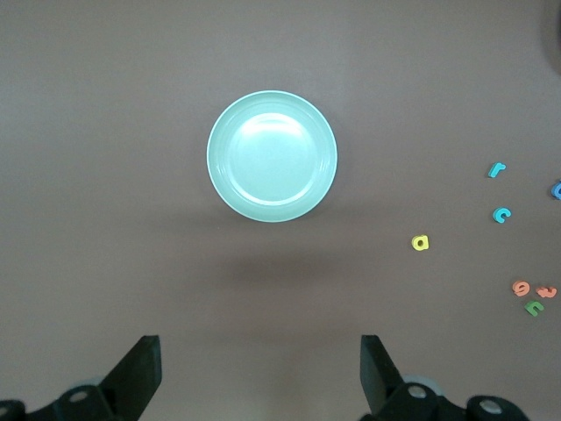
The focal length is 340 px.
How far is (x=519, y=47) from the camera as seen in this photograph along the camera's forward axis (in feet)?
1.665

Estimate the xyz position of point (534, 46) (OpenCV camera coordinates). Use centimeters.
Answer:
(37.7, -25.3, 50.7)

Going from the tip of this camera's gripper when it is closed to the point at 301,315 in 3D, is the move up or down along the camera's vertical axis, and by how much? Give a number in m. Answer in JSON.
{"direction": "down", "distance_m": 0.114}

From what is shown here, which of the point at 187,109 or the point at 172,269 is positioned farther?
the point at 172,269

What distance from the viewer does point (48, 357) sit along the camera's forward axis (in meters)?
0.604

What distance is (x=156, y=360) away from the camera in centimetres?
14.7

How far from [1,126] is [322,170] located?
1.644 ft

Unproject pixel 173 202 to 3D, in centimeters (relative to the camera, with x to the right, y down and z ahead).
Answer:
(-17.7, -2.0, 55.0)

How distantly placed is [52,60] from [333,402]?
2.424 feet

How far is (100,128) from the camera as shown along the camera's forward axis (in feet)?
1.719

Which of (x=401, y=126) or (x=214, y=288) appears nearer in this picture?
(x=401, y=126)

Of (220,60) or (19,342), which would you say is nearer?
(220,60)

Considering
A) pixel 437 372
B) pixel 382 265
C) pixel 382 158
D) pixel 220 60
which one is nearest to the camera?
pixel 220 60

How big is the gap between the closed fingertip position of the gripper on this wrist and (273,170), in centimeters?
39.3

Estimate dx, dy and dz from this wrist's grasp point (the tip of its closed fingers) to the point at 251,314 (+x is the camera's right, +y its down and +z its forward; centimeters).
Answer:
(-4.6, 11.2, 42.8)

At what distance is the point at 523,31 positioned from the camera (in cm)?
50.3

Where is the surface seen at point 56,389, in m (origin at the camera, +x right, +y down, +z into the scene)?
(-0.416, 0.322, 0.618)

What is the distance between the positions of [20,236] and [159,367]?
548 millimetres

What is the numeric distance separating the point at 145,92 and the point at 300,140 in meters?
0.247

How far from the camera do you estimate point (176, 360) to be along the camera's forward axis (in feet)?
1.997

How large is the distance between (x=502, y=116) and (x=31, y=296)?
835 mm

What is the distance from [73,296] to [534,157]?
0.803 meters

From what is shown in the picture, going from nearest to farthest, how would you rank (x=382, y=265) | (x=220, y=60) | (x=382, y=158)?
(x=220, y=60), (x=382, y=158), (x=382, y=265)

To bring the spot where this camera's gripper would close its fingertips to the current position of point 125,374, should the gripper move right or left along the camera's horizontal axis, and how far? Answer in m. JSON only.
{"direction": "left", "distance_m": 0.044}

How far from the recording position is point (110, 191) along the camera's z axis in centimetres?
54.5

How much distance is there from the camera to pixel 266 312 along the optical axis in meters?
0.592

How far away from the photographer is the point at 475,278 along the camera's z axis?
0.585m
